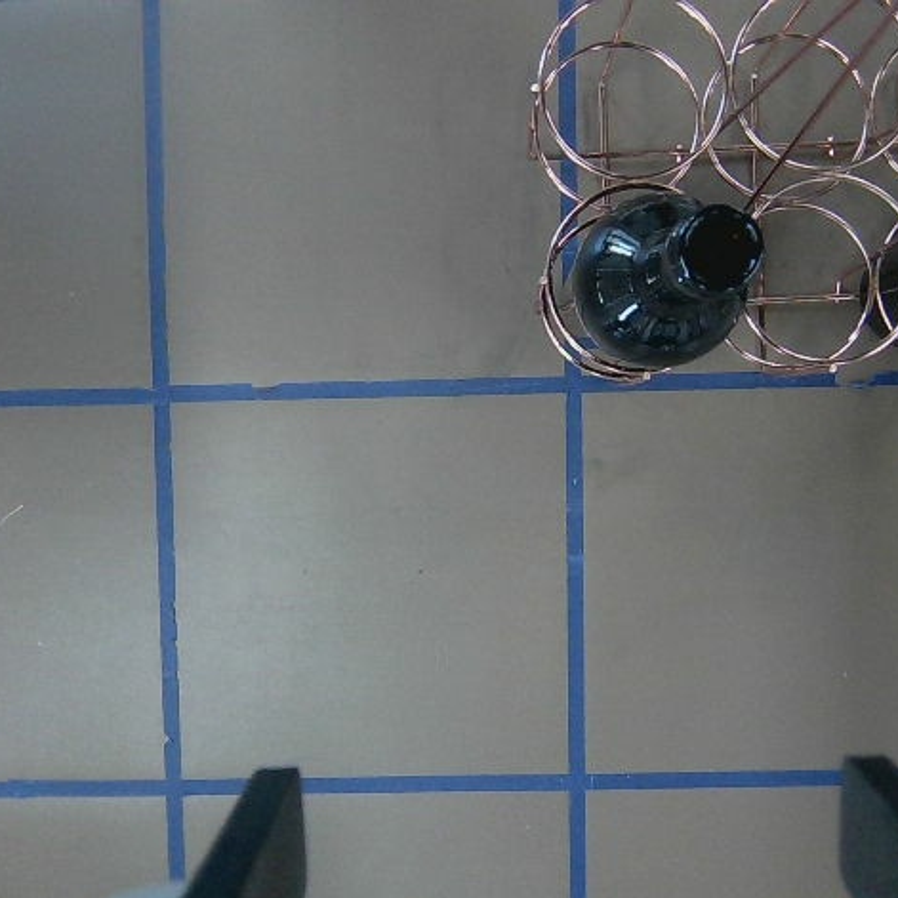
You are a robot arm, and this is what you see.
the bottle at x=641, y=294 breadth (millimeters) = 69
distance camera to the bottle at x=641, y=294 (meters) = 0.33
